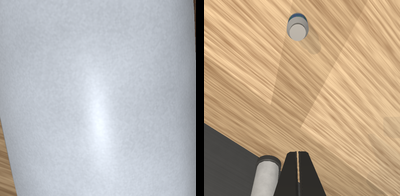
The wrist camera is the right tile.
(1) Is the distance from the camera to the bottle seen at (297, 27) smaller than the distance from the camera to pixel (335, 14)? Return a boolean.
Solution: true
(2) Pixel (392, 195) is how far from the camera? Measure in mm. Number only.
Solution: 781
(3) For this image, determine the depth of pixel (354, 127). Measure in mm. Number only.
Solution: 594
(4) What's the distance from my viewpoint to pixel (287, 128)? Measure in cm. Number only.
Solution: 59.2
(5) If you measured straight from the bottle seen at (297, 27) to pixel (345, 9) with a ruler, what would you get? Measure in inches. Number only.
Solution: 5.7
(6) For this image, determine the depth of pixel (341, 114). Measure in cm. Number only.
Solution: 56.7
